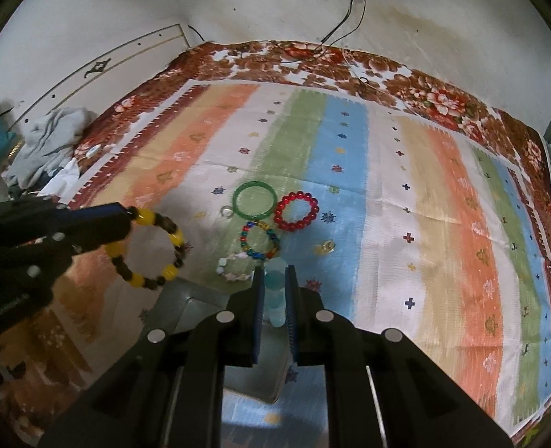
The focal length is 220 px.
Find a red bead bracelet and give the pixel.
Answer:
(297, 210)

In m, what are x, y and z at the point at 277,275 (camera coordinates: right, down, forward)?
(0.001, 0.029, 0.123)

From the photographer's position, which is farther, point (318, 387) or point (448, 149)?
point (448, 149)

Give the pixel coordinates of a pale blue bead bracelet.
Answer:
[275, 293]

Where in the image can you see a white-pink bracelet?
(231, 269)

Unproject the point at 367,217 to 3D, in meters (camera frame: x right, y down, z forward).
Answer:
(0.150, -0.010, 0.343)

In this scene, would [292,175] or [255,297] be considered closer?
[255,297]

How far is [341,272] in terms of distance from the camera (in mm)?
291

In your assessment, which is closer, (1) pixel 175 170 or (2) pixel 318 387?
(2) pixel 318 387

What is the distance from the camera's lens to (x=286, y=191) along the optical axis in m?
0.375

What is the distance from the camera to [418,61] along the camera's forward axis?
0.639m

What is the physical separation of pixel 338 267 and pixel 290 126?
0.349 meters

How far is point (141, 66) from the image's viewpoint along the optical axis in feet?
2.348

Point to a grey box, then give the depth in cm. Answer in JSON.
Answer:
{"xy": [187, 311], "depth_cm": 24.4}

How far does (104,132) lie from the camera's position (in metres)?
0.524

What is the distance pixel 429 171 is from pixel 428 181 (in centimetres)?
3.8

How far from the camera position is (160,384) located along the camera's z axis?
0.158 feet

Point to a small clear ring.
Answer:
(225, 212)

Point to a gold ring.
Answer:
(326, 246)

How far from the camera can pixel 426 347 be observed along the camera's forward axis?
0.215 metres

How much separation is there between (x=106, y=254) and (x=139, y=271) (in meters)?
0.084

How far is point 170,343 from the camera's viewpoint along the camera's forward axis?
6.5 centimetres

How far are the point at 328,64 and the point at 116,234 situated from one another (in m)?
0.958
